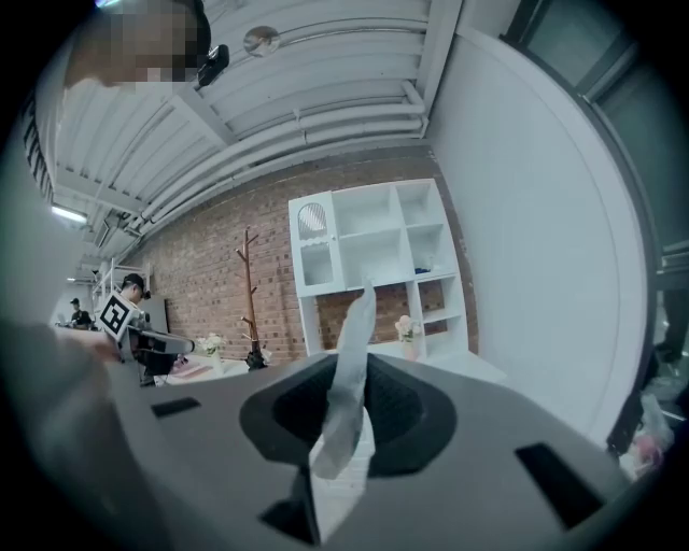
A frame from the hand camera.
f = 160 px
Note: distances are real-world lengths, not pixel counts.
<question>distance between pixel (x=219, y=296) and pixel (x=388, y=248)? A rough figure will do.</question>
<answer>5ft</answer>
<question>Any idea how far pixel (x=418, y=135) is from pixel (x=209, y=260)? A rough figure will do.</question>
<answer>8ft</answer>
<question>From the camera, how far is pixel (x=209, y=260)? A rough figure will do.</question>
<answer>4ft</answer>
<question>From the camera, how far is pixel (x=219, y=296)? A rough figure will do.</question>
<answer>4ft</answer>
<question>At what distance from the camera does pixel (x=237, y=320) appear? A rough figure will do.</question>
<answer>4ft</answer>
